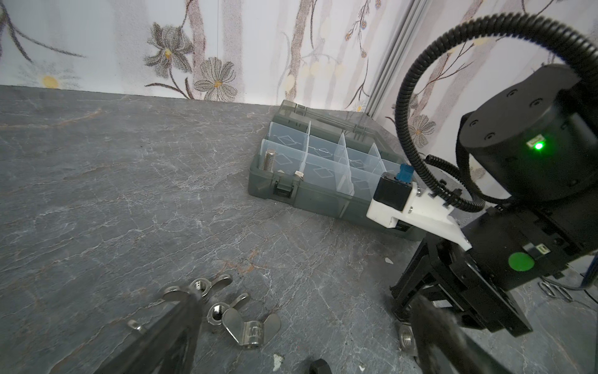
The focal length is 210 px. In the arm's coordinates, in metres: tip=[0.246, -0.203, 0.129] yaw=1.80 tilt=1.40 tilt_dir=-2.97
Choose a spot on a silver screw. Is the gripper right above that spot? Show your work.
Silver screw: pixel (268, 159)
Where the gripper would land: below the image
Error right in the image ≈ -0.030 m
Error up in the image ≈ 0.225 m
Image right, in the arm's axes = (cos(yaw), sin(yaw)) = (cos(1.80), sin(1.80)) = (-0.227, 0.974)
Image up, in the arm's axes = (-sin(yaw), cos(yaw)) = (-0.974, -0.227)
Move = error right * image right + error up * image up = -0.030 * (-0.227, 0.974) + 0.225 * (-0.974, -0.227) = (-0.212, -0.080) m
New position = tip + move = (0.246, -0.203) + (-0.212, -0.080) = (0.034, -0.283) m
Distance to move = sqrt((-0.212)^2 + (-0.080)^2) = 0.227 m
Lined up (within 0.02 m)? 0.227 >= 0.02, so no
